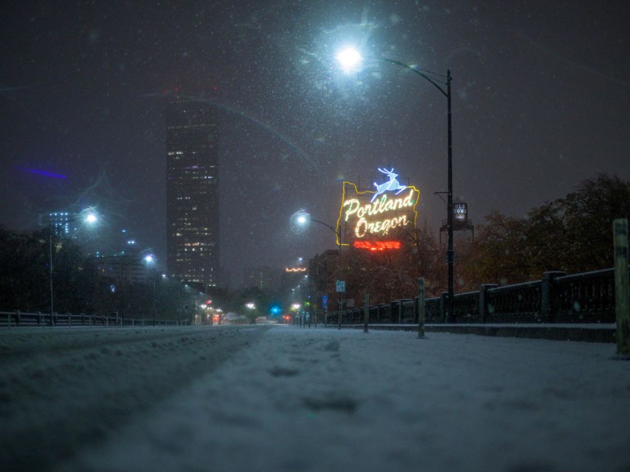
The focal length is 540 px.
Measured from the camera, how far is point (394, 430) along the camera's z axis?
1.63 meters

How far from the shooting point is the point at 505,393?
2.37m

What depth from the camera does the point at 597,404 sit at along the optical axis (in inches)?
84.7

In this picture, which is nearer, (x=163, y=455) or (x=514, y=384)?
(x=163, y=455)

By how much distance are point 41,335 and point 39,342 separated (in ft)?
9.88

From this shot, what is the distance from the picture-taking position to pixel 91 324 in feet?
151

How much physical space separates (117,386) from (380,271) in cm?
5204

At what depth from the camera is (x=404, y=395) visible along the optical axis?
2.25 m

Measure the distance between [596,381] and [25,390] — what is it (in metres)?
2.75

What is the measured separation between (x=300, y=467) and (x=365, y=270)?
55.3 m

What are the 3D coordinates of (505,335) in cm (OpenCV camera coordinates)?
(439, 228, 1237)

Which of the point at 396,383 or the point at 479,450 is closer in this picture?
the point at 479,450

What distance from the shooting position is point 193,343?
20.8 ft

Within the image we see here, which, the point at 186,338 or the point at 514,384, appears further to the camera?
the point at 186,338

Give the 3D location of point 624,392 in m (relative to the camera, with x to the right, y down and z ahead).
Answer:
(1.42, 0.72, 2.47)

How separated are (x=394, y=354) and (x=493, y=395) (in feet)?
8.69

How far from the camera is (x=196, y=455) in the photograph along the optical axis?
129 centimetres

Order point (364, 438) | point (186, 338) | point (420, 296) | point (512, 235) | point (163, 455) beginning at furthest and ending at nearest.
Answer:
point (512, 235)
point (420, 296)
point (186, 338)
point (364, 438)
point (163, 455)

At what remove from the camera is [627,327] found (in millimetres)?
4548

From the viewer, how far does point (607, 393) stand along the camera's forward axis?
8.01 ft

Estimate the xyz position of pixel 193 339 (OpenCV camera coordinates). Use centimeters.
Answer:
(-173, 147, 771)

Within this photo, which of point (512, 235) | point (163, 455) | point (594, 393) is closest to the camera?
point (163, 455)

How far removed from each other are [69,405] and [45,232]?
5656 centimetres
